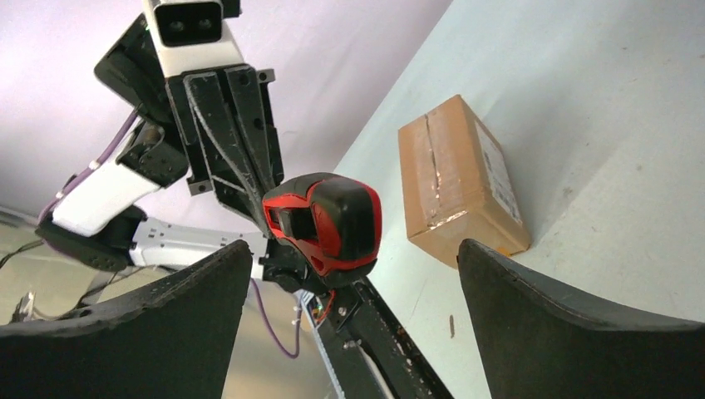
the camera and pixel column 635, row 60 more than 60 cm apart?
No
